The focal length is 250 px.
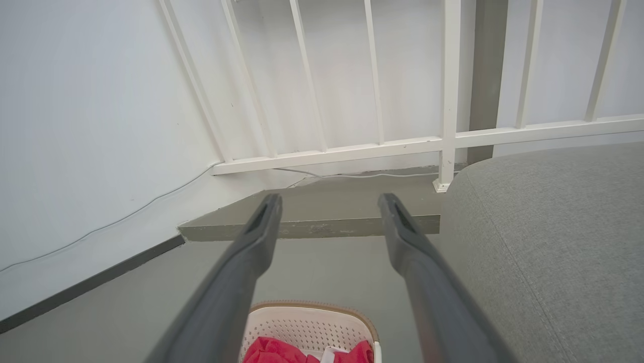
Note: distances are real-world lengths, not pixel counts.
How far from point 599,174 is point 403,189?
0.565m

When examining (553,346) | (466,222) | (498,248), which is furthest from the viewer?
(466,222)

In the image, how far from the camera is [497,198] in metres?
0.350

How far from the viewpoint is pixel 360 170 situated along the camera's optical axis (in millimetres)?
1063

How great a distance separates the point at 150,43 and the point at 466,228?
0.955 m

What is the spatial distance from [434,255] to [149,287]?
981 mm

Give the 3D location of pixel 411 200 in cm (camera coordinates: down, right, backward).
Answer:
(6.8, 28.7, -80.0)

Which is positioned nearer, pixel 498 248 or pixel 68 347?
pixel 498 248

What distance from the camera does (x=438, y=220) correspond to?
71.8cm

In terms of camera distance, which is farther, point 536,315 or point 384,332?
point 384,332

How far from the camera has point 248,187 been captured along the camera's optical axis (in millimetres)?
1055

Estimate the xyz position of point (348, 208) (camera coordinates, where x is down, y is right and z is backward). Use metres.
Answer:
(0.098, 0.088, -0.831)

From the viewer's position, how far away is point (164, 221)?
2.972ft

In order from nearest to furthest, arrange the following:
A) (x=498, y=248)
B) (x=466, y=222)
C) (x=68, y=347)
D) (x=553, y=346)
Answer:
1. (x=553, y=346)
2. (x=498, y=248)
3. (x=466, y=222)
4. (x=68, y=347)

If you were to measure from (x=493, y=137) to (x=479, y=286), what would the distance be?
565 mm

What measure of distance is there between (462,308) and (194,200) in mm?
1033

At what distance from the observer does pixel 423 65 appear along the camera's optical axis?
0.873m

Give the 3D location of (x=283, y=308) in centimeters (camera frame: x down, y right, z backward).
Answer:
(25.2, -7.7, -47.5)

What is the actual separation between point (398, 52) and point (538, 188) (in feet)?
2.335

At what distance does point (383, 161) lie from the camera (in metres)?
1.025

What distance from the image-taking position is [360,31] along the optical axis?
33.38 inches

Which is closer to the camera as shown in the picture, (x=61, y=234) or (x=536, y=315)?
(x=536, y=315)

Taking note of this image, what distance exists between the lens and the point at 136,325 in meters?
0.656
